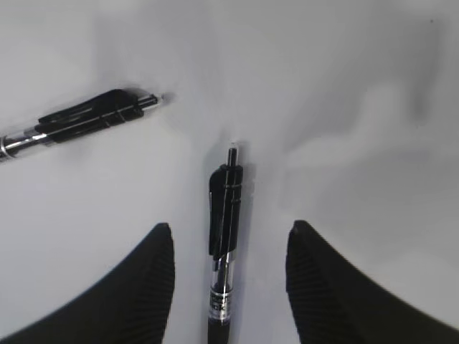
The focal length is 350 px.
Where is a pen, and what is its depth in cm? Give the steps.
Pixel: (225, 183)
Opposite edges: (209, 244), (235, 246)
Apparent span = √((235 - 209)² + (246 - 244)²) = 26 px
Actual span ≈ 1.3 cm
Depth = focal length · actual span / apparent span = 350 · 1.3 / 26 = 17.5 cm
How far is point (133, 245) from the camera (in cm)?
18.6
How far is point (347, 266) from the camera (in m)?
0.09
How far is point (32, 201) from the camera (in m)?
0.18
